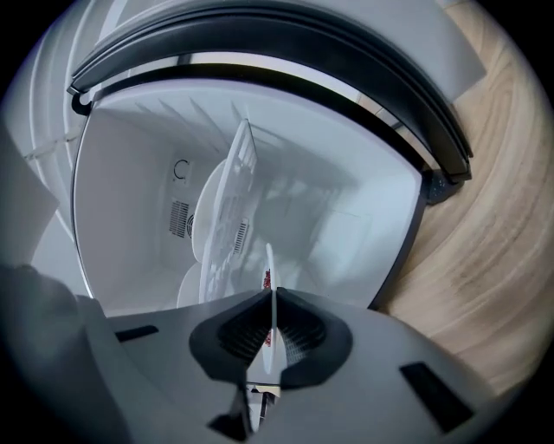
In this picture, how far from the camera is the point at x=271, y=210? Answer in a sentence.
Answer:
The camera is separated from the point at x=271, y=210 by 28.8 cm.
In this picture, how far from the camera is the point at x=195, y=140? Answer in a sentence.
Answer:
The camera is separated from the point at x=195, y=140 by 17.5 cm.
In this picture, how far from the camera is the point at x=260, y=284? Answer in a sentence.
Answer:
The camera is separated from the point at x=260, y=284 by 32.2 cm.
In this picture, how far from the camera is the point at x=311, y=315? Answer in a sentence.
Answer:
The camera is separated from the point at x=311, y=315 by 6.7 cm.
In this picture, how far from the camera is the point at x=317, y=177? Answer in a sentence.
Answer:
The camera is separated from the point at x=317, y=177 by 21.7 cm.
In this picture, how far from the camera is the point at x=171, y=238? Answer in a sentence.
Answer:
The camera is separated from the point at x=171, y=238 by 28.7 cm.
